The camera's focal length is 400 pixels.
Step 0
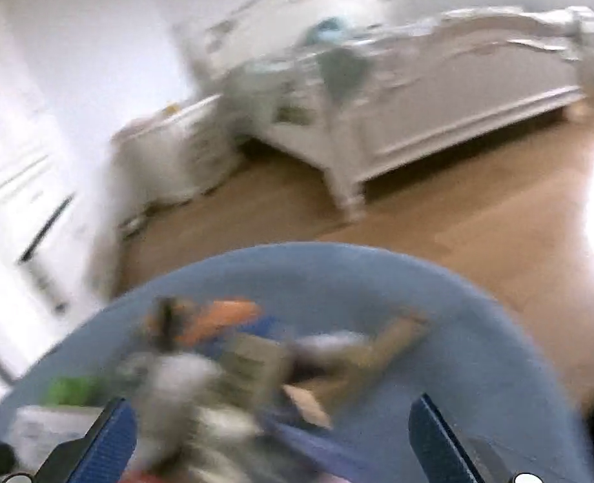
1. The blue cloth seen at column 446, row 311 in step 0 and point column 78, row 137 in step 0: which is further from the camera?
Point column 78, row 137 in step 0
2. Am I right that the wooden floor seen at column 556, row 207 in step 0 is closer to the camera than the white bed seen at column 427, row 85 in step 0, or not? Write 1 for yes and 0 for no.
1
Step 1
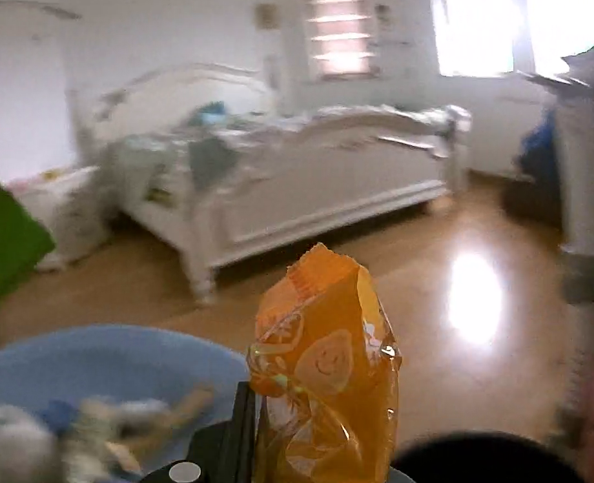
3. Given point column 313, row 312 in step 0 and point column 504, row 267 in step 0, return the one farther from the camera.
Point column 504, row 267 in step 0
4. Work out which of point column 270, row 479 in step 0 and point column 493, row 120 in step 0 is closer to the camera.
Point column 270, row 479 in step 0
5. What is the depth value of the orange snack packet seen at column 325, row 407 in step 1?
0.07 m
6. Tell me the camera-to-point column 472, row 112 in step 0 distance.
1.73 m
